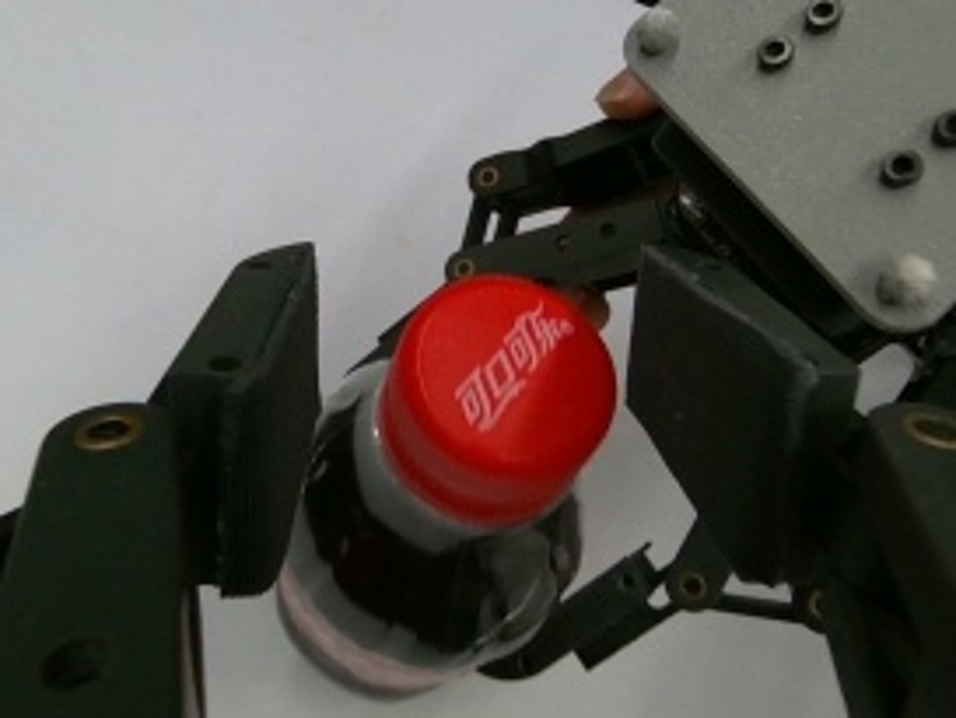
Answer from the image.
### Work out how far the bottle at <432, 562> is from the red cap at <499, 394>. [cm] Roughly is fine.
Around 4 centimeters

### When you look at this picture and think about how far things are from the camera, which would you say is nearer, the red cap or the bottle?
The red cap

### How wide must the gripper open to fit around the red cap (cm)? Roughly is fine.
Around 3 centimeters

